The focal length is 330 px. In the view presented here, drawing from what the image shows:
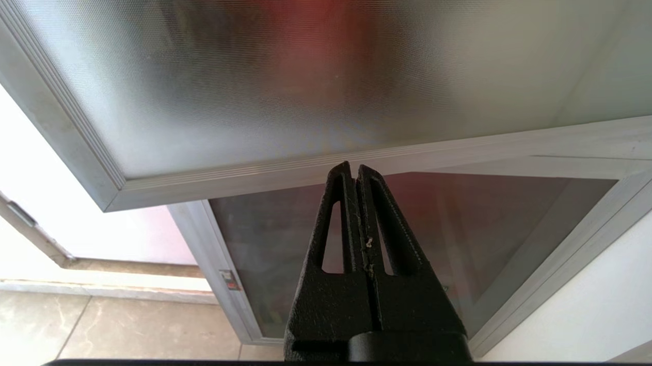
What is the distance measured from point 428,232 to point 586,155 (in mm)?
220

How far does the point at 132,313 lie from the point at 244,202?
978 millimetres

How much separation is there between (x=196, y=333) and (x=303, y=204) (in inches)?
35.41

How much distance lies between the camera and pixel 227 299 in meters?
0.736

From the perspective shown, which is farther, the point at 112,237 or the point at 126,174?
the point at 112,237

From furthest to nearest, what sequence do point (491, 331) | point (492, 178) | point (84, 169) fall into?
point (491, 331) > point (492, 178) > point (84, 169)

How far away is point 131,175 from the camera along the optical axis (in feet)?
0.906

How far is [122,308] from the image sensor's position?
118.0 cm

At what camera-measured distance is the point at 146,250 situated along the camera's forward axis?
1.028 metres

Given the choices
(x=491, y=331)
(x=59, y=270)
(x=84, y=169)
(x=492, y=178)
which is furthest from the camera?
(x=59, y=270)

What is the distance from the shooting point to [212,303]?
1195mm

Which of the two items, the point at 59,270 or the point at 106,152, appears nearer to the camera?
the point at 106,152

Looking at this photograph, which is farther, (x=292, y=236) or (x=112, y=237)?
(x=112, y=237)

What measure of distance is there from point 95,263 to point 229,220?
0.859m

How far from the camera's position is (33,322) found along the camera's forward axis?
114.2cm

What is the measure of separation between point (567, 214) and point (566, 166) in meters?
0.117

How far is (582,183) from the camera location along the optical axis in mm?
425

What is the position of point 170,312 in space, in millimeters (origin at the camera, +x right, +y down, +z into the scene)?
(-551, 457, 1177)

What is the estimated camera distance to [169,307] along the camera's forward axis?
1.189 m

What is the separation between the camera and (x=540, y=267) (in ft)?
1.899

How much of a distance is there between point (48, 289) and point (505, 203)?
4.879 ft

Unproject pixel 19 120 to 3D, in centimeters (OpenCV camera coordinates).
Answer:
(-62.9, -12.7, 68.0)

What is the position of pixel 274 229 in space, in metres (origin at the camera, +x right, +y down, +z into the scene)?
(-0.083, 0.074, 0.538)
